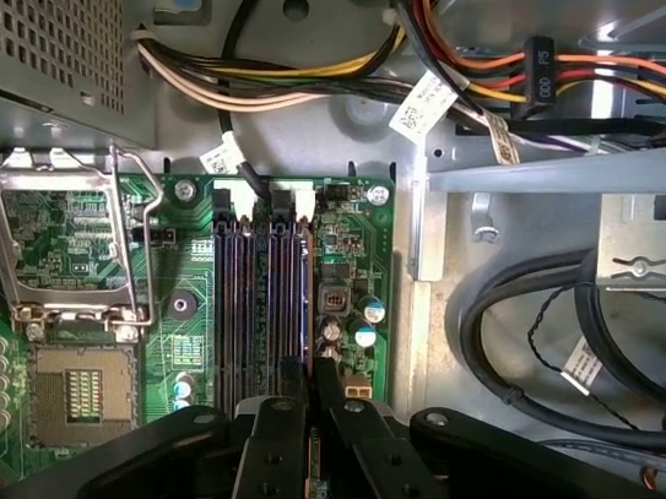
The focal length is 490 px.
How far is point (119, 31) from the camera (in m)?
0.14
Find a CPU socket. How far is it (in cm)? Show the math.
Pixel: (79, 395)
Edge pixels: (31, 397), (136, 397)
Span in the image = 136 - 31 = 105 px
Real span ≈ 4.1 cm
Depth = focal length * real span / span in the image = 490 * 4.1 / 105 = 19.1 cm
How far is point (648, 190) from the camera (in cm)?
7.8
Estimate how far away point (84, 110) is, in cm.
11.7
